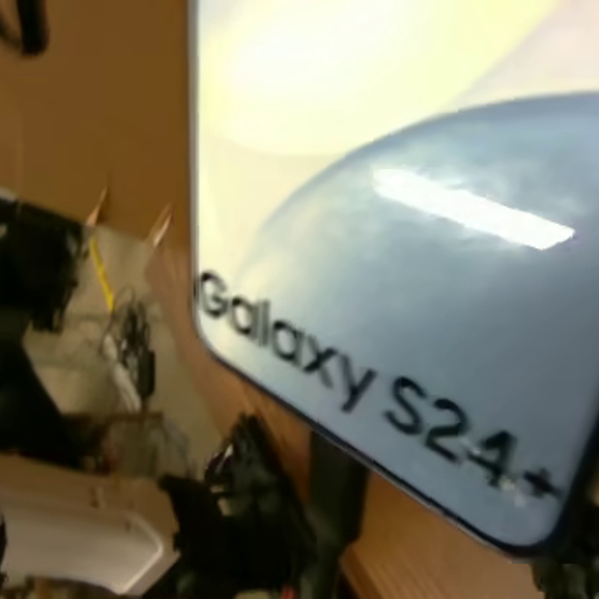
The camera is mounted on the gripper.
Operator: The phone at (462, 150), relative to the gripper: left side or right side?
Robot: Right
Operator: Homework: given the wrist camera view, must the robot's hand move up or down to point directly at the phone?
Robot: Up
